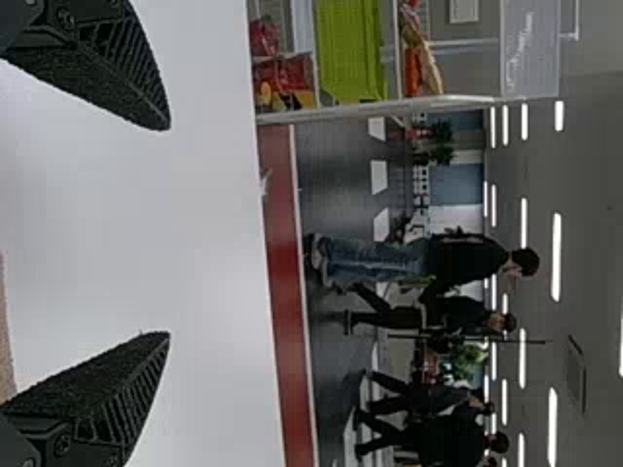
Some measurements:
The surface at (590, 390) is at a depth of 451.6 centimetres.
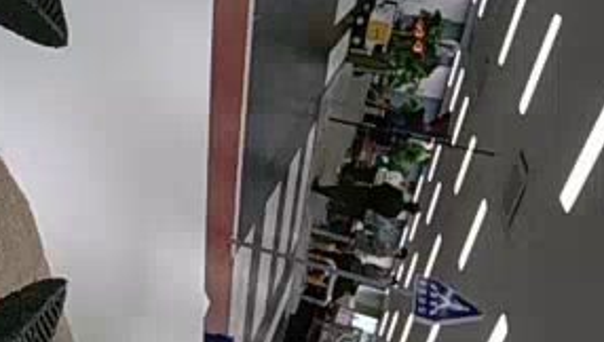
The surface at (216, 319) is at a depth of 399.6 centimetres.
